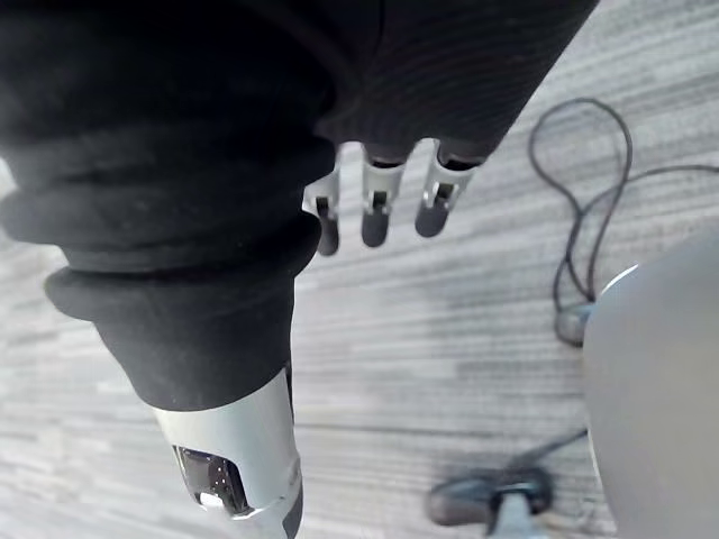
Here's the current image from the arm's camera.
camera depth of the spot at pixel 384,210 ... 182 mm.
real distance the spot at pixel 580,204 to the spot at pixel 543,429 ... 354 mm.
measured depth of the spot at pixel 543,429 ... 538 mm.
